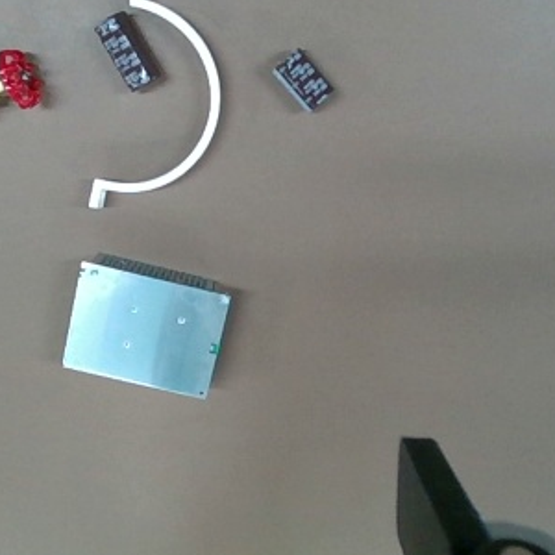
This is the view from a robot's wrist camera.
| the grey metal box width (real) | 13cm |
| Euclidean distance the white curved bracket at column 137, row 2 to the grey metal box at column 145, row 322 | 27cm |
